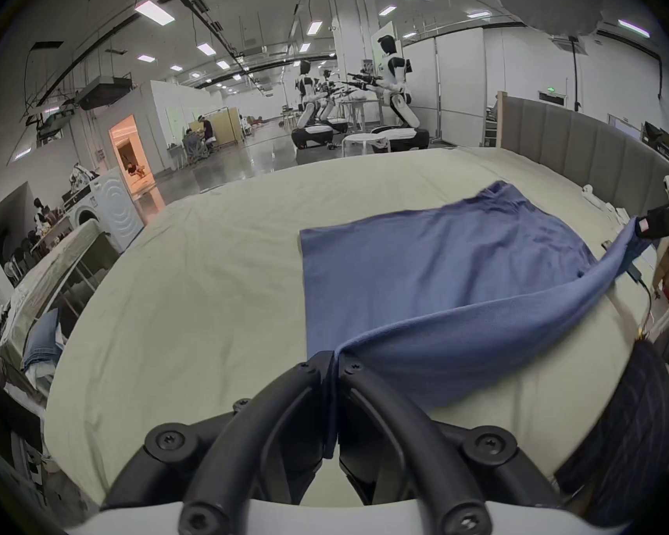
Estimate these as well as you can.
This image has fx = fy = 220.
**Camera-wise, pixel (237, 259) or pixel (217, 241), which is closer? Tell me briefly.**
Pixel (237, 259), by the look of it.

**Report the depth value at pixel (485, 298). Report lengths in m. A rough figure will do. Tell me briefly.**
It's roughly 0.28 meters from the lens.

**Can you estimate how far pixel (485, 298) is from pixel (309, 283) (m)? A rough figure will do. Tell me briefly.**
Best guess: 0.28 meters.

